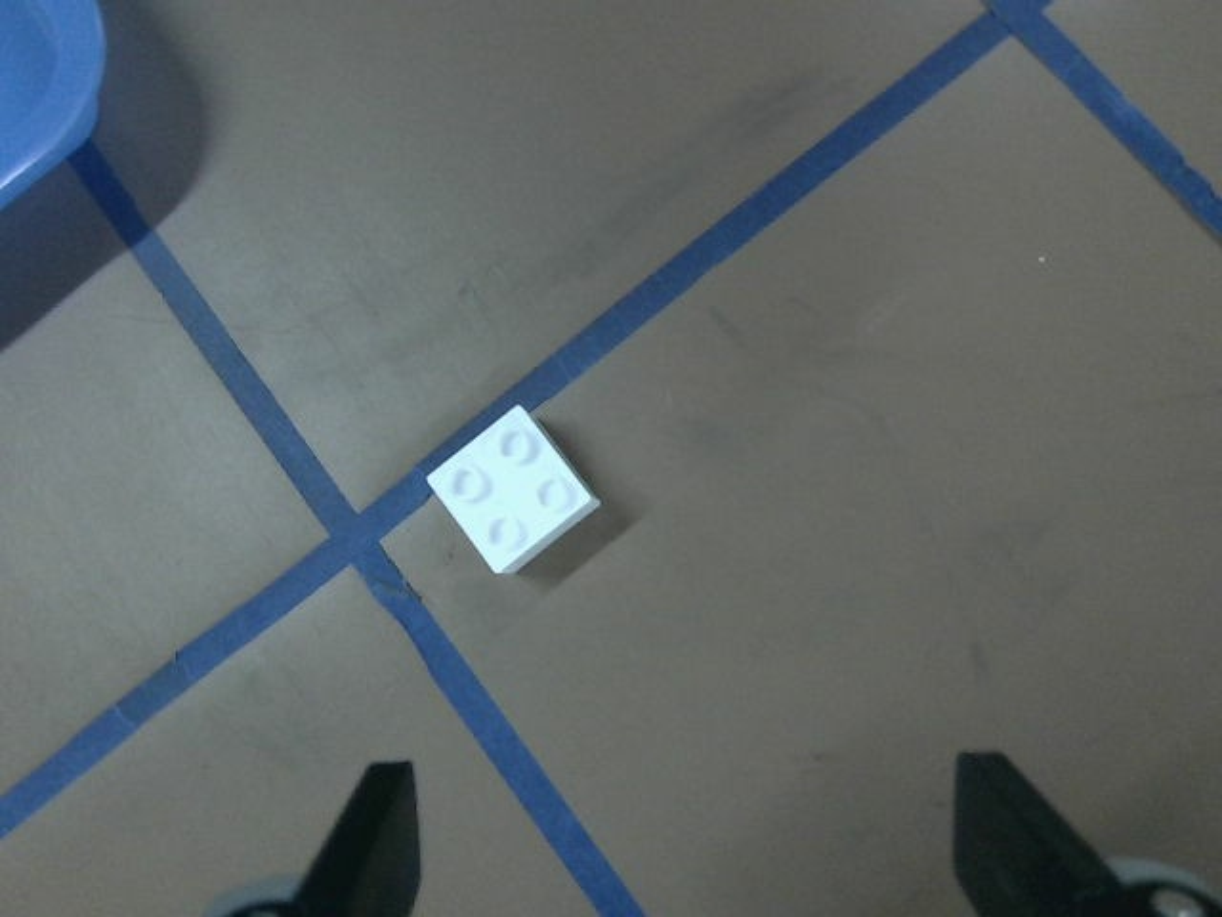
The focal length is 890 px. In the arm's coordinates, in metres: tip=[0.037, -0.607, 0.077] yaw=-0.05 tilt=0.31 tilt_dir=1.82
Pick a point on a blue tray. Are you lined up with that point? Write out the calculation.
Blue tray: at (62, 33)
Spot straight below the gripper: (690, 730)
Error right in the image: about -0.166 m
Error up in the image: about 0.193 m
Image right, in the arm's axes = (cos(yaw), sin(yaw)) = (cos(-0.05), sin(-0.05)) = (0.999, -0.050)
Image up, in the arm's axes = (-sin(yaw), cos(yaw)) = (0.050, 0.999)
Move = error right * image right + error up * image up = -0.166 * (0.999, -0.050) + 0.193 * (0.050, 0.999) = (-0.156, 0.201) m
New position = tip + move = (0.037, -0.607) + (-0.156, 0.201) = (-0.119, -0.406) m
Distance to move = sqrt((-0.156)^2 + 0.201^2) = 0.254 m
Lined up (within 0.02 m)? 0.254 >= 0.02, so no
